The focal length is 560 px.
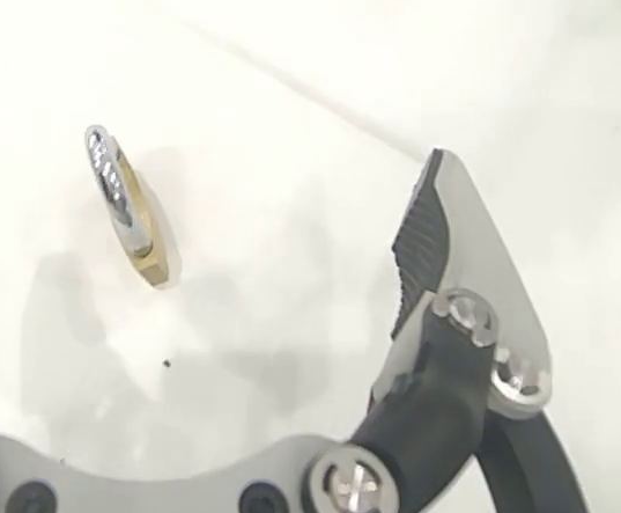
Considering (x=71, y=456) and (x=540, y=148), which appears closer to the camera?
(x=71, y=456)

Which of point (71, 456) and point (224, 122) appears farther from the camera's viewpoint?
point (224, 122)

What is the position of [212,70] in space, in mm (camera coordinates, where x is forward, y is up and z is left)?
(209, 72, 36)

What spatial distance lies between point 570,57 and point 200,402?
18.6 centimetres

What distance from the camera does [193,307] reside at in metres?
0.194

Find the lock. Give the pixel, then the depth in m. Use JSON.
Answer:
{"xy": [131, 211], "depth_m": 0.147}

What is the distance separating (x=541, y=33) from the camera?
0.747ft

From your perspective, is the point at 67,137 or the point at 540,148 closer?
the point at 67,137

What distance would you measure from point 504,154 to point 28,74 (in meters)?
0.186

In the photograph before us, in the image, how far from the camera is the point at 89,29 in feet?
0.676

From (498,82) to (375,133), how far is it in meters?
0.051

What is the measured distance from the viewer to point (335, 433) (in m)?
0.194

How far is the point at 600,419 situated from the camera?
0.207 meters

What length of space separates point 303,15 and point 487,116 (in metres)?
0.079

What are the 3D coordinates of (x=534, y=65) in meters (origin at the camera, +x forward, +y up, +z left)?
(0.225, 0.072, -0.085)

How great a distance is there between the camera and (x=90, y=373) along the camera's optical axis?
0.186 meters

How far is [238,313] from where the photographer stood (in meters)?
0.195

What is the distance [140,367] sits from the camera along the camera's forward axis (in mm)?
188
